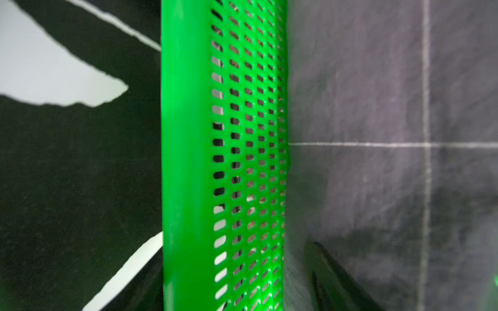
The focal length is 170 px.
**Question:** does the green basket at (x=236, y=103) fall within 100 mm of gripper tips
1) No
2) Yes
**Answer:** 2)

